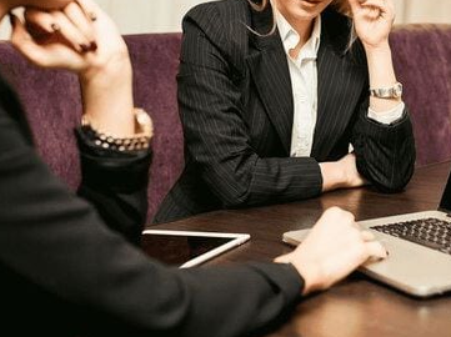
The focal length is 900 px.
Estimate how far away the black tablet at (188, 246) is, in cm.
133.0
